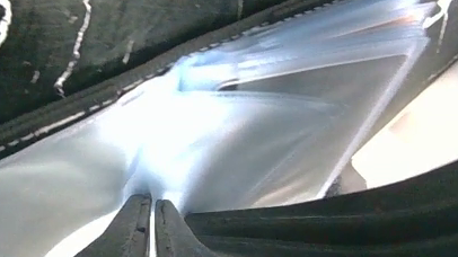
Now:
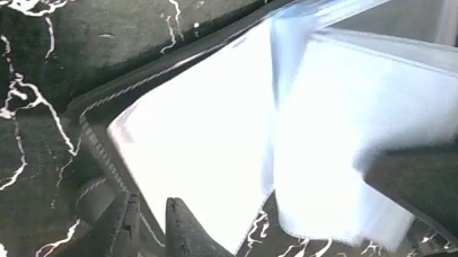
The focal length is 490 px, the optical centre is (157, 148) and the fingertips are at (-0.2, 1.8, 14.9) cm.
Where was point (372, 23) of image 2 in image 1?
[304, 83]
